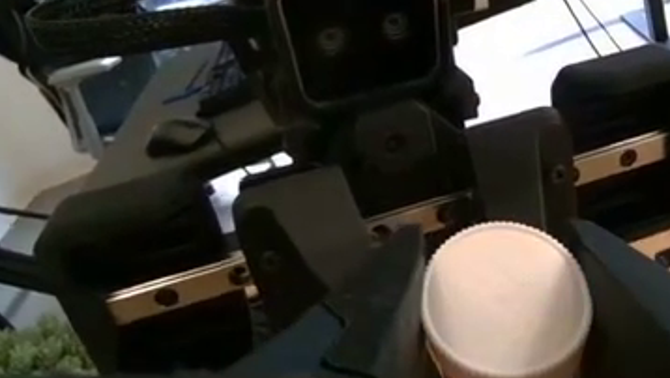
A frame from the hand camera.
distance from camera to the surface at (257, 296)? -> 17.2 centimetres
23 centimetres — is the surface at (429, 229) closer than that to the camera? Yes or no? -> yes
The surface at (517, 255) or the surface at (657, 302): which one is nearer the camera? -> the surface at (657, 302)
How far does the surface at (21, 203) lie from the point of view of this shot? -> 361.2 centimetres
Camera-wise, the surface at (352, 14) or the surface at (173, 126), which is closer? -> the surface at (352, 14)
